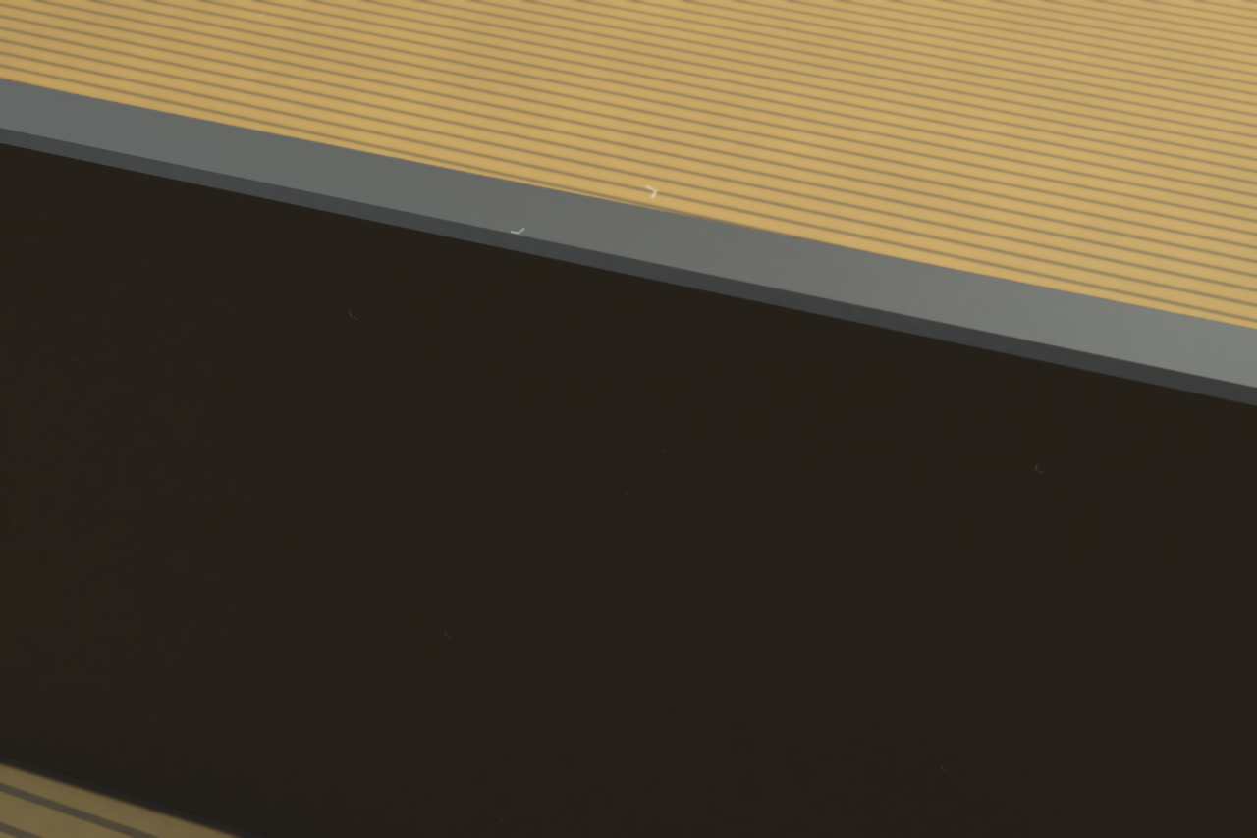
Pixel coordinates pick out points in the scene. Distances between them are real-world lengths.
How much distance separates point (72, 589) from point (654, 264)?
14.0cm

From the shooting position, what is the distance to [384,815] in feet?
0.900

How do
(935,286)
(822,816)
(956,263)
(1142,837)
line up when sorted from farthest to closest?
(956,263), (822,816), (1142,837), (935,286)

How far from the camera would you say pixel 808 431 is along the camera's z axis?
14.0cm

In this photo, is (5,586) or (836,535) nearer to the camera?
(836,535)

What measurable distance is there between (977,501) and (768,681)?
52 mm

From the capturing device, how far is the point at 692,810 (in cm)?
22.5

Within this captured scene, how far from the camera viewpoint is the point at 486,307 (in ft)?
0.460

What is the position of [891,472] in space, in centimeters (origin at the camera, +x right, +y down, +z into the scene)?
(2.5, 0.5, 14.1)

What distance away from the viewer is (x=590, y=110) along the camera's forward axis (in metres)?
0.549

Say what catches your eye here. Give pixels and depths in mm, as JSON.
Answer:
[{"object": "laptop", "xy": [593, 513], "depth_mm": 164}]

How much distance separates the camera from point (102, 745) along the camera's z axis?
294 mm

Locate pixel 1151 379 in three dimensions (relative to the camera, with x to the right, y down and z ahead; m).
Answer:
(0.042, -0.003, 0.121)

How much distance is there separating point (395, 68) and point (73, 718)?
0.341 meters

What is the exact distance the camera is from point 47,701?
28.2cm

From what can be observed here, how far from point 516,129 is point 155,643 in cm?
33.1

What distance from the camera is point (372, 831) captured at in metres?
0.284

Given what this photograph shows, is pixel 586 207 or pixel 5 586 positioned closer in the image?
pixel 586 207
